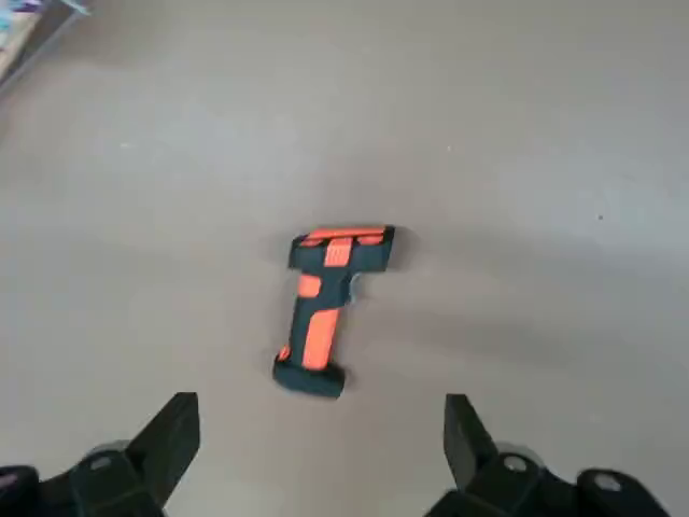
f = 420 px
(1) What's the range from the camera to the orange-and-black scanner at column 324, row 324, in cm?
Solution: About 44 cm
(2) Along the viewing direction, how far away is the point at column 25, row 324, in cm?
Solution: About 50 cm
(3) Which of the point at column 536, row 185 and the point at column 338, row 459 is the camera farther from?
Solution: The point at column 338, row 459
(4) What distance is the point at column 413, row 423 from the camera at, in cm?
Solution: About 48 cm
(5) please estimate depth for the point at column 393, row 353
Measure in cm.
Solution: About 47 cm
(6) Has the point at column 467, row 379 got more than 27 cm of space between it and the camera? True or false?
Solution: True
